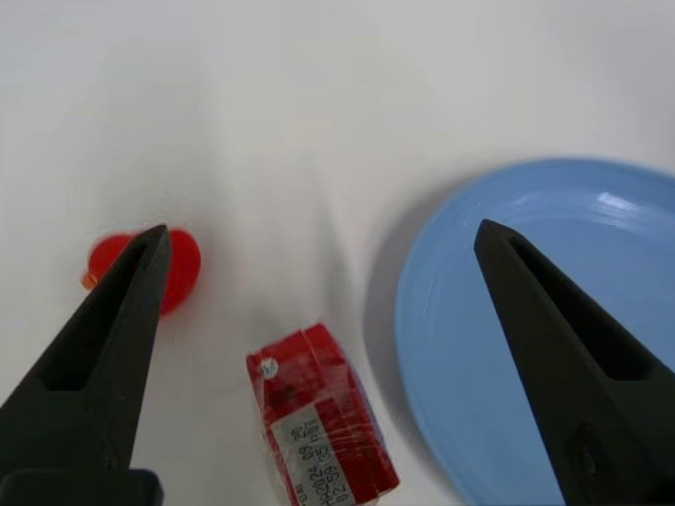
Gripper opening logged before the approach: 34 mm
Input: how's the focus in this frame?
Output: Soft, slightly blurry
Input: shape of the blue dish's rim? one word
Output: Round
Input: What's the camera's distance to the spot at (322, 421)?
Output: 12.6 cm
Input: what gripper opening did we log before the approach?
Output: 34 mm
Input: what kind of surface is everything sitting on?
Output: A plain white, smooth-looking surface.
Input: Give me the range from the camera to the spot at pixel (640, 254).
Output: 26.4 cm
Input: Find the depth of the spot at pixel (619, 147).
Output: 31.2 cm
